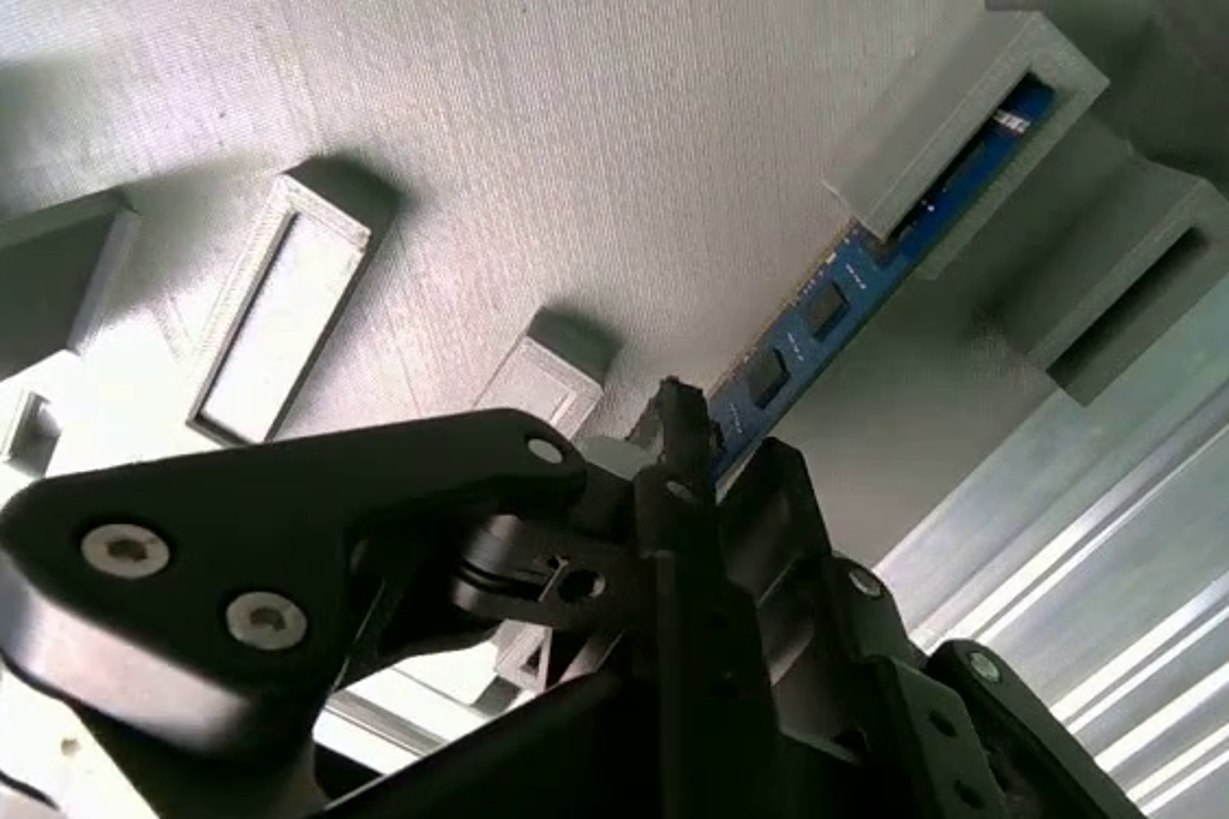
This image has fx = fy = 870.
Check whether the width of the grey holder block @ (1081,311) is under 0.04 m.
A: Yes
B: No
A

